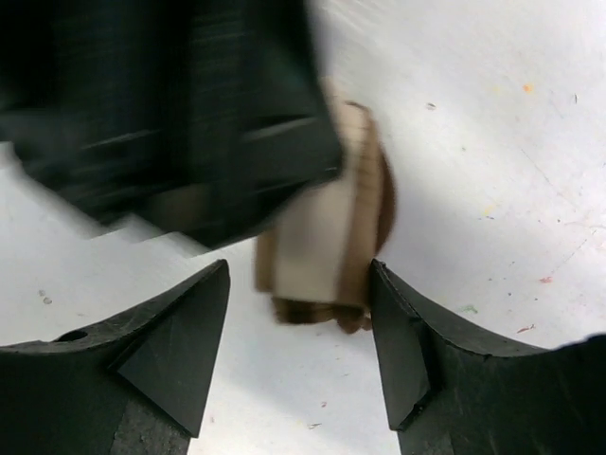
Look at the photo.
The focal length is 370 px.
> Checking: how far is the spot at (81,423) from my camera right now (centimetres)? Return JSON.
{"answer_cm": 6.1}
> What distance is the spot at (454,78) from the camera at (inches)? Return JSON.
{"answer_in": 6.5}
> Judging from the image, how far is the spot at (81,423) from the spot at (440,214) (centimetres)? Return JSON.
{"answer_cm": 16.0}
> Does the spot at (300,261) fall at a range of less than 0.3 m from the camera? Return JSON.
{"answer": true}
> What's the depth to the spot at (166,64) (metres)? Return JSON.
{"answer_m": 0.064}
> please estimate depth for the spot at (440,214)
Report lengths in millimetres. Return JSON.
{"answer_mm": 179}
